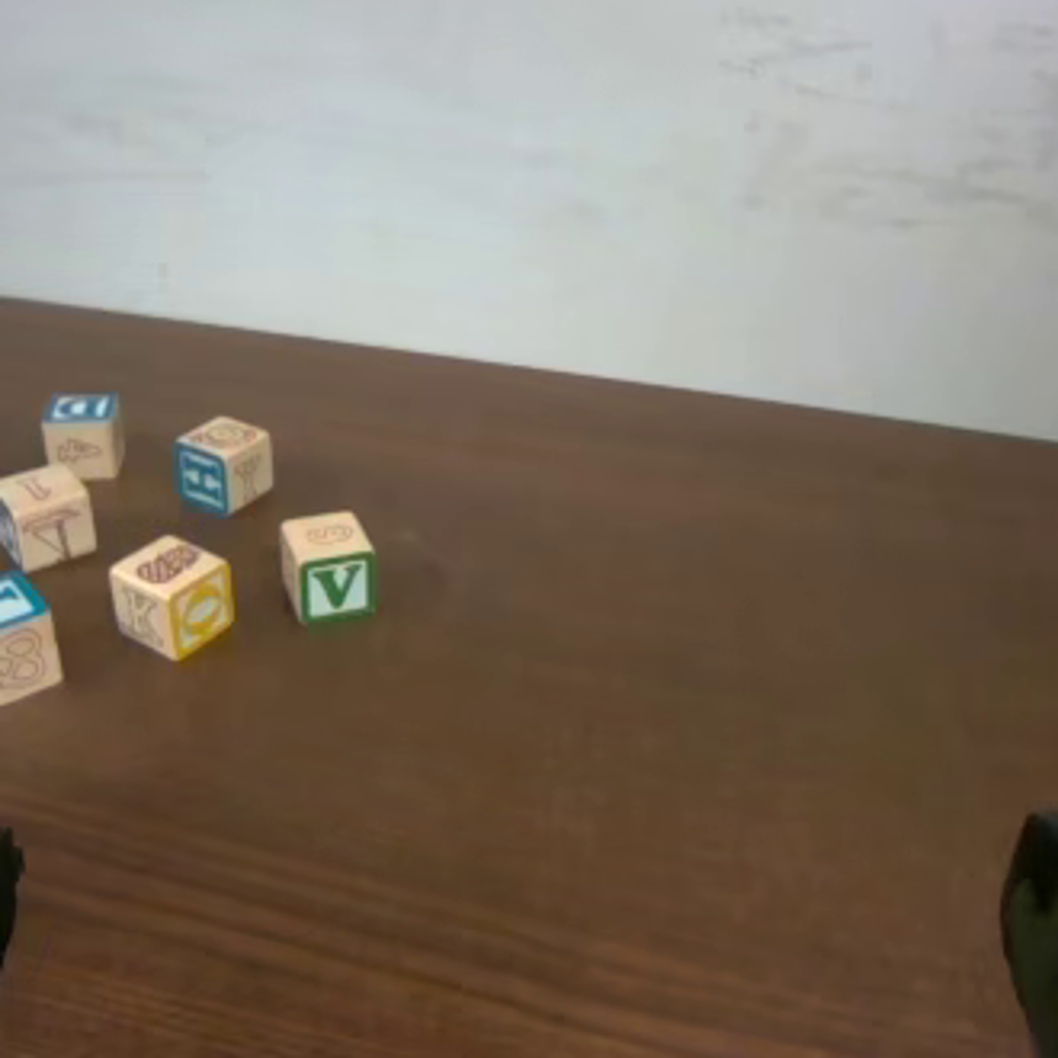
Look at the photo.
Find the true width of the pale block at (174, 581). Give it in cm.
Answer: About 4.5 cm.
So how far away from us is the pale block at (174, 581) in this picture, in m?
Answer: The depth is 0.371 m.
